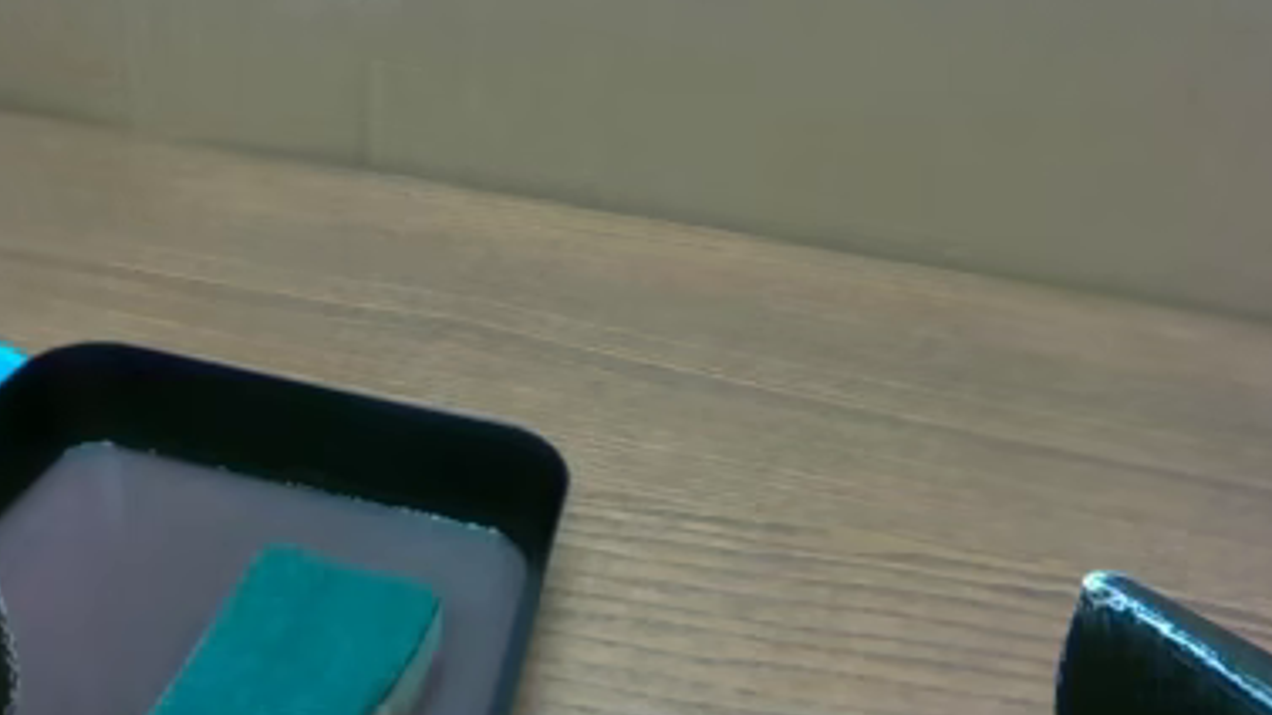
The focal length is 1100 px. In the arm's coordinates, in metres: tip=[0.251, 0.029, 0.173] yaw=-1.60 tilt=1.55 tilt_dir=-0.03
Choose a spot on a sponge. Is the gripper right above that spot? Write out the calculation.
Sponge: pixel (264, 703)
Where the gripper would land: below the picture
Offset right in the picture ≈ -0.049 m
Offset up in the picture ≈ 0.121 m
Picture right, in the arm's axes = (cos(yaw), sin(yaw)) = (cos(-1.60), sin(-1.60)) = (-0.029, -1.000)
Picture up, in the arm's axes = (-sin(yaw), cos(yaw)) = (1.000, -0.029)
Move = offset right * picture right + offset up * picture up = -0.049 * (-0.029, -1.000) + 0.121 * (1.000, -0.029) = (0.122, 0.045) m
Goal = tip + move = (0.251, 0.029) + (0.122, 0.045) = (0.373, 0.074) m
Distance to move = sqrt(0.122^2 + 0.045^2) = 0.130 m
Lined up (within 0.02 m)? 0.130 >= 0.02, so no
